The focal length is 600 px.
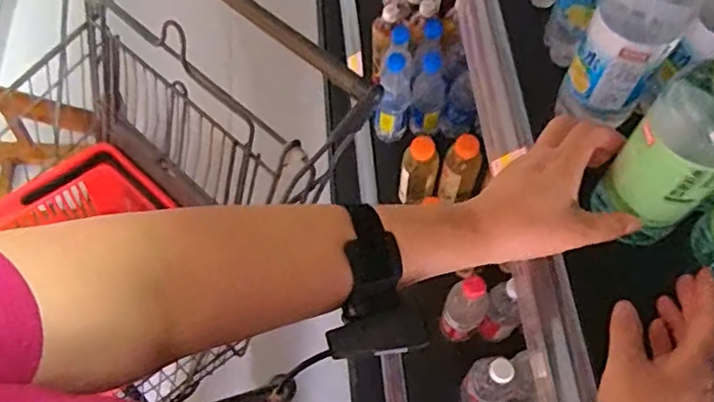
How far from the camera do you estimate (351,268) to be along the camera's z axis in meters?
0.402

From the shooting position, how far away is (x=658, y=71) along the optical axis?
18.43 inches

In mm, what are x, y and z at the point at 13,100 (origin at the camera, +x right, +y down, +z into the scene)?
(-850, -248, 1493)

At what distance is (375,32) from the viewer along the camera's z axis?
1.202 metres

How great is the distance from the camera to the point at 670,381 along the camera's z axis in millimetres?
388

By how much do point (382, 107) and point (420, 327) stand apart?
0.423 metres

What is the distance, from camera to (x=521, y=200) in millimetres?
426

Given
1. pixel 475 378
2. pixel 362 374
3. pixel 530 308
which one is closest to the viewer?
pixel 530 308

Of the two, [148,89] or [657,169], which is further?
[148,89]

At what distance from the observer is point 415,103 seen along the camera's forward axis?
46.36 inches

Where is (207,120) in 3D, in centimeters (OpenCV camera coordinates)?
(-20.8, -11.2, 83.8)

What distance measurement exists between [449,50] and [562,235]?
0.790 meters

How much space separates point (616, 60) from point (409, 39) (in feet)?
2.376

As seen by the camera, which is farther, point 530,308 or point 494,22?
point 494,22

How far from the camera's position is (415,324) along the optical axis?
3.697 feet

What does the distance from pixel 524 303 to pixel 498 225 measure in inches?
3.98

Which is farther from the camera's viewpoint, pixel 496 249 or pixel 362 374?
pixel 362 374

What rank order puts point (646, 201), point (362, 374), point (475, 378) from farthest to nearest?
point (362, 374) → point (475, 378) → point (646, 201)

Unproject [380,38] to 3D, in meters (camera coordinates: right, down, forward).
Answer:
(0.046, -0.321, 1.193)

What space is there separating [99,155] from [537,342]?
0.826m

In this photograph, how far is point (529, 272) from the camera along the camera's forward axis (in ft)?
1.585

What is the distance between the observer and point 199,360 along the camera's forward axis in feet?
3.324

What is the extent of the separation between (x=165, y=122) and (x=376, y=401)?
2.123 feet
